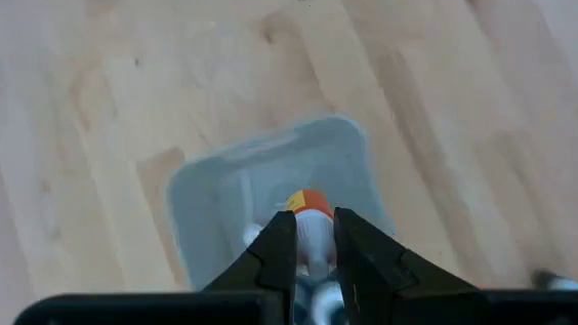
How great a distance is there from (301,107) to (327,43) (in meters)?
0.06

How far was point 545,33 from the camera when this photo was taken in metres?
0.27

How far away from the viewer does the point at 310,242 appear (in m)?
0.10

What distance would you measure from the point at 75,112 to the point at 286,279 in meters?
0.34

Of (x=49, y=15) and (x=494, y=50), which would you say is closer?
(x=494, y=50)

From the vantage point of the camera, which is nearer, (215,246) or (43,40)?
(215,246)

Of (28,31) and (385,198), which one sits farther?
(28,31)

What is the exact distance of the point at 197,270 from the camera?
29.9cm

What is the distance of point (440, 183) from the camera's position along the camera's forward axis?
0.908 ft

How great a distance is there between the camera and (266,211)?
0.29m

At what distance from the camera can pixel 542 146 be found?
268 millimetres

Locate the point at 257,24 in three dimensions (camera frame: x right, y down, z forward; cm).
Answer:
(-2.9, -12.8, 30.6)

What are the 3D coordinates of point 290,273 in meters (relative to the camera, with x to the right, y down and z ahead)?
(0.000, 0.023, 0.069)

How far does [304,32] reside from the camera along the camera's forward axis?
29.9 centimetres

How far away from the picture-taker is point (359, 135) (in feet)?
0.94

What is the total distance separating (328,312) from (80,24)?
0.36m

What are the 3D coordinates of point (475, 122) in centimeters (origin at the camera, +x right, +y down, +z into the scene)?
(15.3, -3.3, 27.6)

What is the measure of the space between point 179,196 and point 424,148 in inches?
8.68

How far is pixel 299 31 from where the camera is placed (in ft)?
0.98

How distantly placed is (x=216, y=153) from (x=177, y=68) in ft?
0.30

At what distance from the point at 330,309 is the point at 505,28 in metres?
0.27
